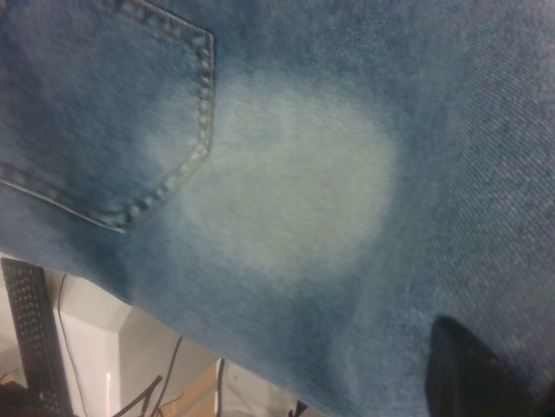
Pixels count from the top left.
Say whether the dark keyboard-like strip is located less than 70cm from the camera that shot this. (Use 'NOT_FOUND' if it's out of view.)
no
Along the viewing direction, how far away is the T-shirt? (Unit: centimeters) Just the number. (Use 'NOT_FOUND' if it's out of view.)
NOT_FOUND
